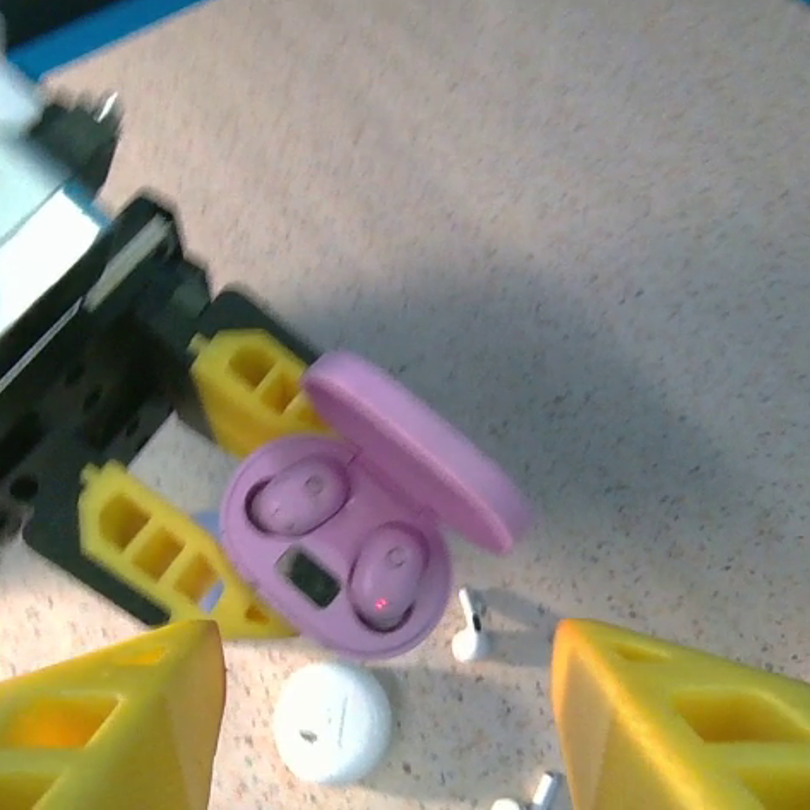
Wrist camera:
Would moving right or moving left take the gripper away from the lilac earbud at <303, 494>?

right

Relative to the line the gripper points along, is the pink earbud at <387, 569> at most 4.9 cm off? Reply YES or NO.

YES

